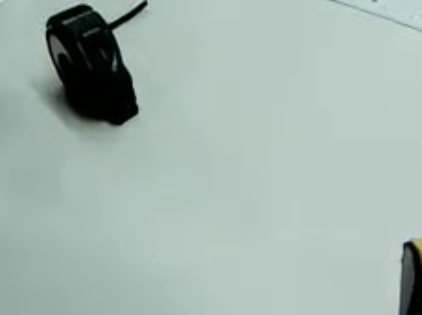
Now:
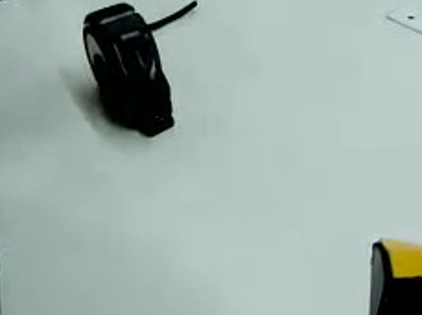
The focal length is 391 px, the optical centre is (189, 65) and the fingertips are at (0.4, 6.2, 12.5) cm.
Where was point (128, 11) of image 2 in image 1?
[87, 11]
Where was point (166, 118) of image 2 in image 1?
[132, 106]
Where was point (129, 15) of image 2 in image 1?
[89, 14]
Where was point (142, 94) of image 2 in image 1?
[106, 87]
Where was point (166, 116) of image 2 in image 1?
[131, 105]
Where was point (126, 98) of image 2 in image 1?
[91, 92]
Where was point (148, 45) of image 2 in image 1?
[108, 40]
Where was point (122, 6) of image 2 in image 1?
[81, 7]
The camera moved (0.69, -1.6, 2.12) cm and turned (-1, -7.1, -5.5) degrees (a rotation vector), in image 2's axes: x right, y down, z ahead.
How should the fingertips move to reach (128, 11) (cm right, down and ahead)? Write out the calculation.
Match in image 1: (87, 11)
Lens distortion: too large to triangulate
Depth ≈ 31.2 cm
Right of the camera ≈ -5.0 cm
Down from the camera ≈ -4.4 cm
From the fingertips = (right, down, depth) - fingertips = (-5.0, -4.4, 31.2) - (0.4, 6.2, 12.5) = (-5.4, -10.6, 18.7) cm
Is that point where the fingertips would close? no
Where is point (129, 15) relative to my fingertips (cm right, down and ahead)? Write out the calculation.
Match in image 1: (89, 14)
Lens distortion: too large to triangulate
Depth ≈ 30.9 cm
Right of the camera = (x - centre x) × depth / focal length = (129 - 189) × 30.9 / 391 = -4.7 cm
Down from the camera = (y - centre y) × depth / focal length = (15 - 65) × 30.9 / 391 = -4.0 cm
From the fingertips = (right, down, depth) - fingertips = (-4.7, -4.0, 30.9) - (0.4, 6.2, 12.5) = (-5.1, -10.2, 18.4) cm
Is that point where the fingertips would close? no
